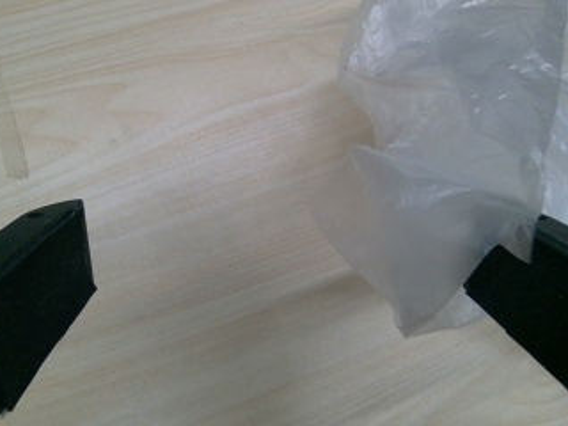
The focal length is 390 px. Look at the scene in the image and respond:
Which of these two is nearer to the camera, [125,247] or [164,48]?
[125,247]

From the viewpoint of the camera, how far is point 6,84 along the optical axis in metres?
0.17

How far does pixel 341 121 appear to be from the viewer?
0.620ft

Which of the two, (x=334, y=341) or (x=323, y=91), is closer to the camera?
(x=334, y=341)

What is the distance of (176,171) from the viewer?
0.562ft

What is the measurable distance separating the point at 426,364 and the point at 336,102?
125 mm

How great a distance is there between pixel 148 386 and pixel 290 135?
0.407ft

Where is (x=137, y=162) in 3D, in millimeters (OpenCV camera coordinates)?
(-67, -23, 170)

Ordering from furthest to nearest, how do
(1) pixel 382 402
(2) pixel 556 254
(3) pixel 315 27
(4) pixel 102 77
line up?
(3) pixel 315 27
(4) pixel 102 77
(1) pixel 382 402
(2) pixel 556 254

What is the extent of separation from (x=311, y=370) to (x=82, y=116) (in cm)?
15.2

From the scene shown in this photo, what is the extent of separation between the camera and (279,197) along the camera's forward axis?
0.17 m

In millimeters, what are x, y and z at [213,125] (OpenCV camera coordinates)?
(-33, -42, 180)

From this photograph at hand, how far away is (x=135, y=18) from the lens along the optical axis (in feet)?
0.62

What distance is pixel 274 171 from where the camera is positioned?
17.7cm

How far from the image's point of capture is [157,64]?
185 millimetres

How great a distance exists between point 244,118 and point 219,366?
0.11 m

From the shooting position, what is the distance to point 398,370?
16.1cm

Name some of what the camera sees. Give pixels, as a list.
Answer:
- clear plastic bag (451,178)
